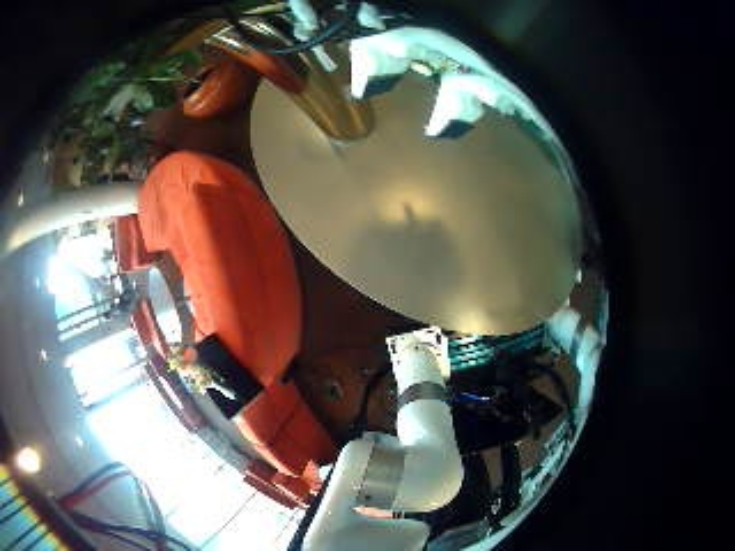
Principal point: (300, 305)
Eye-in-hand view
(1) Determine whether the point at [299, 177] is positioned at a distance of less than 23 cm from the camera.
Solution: no
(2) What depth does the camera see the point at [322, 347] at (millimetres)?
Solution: 1255 mm
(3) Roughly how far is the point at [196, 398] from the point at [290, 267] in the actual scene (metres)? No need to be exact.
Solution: 3.82 m
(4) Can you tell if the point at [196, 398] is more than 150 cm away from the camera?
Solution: yes
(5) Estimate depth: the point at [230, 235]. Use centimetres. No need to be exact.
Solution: 71 cm
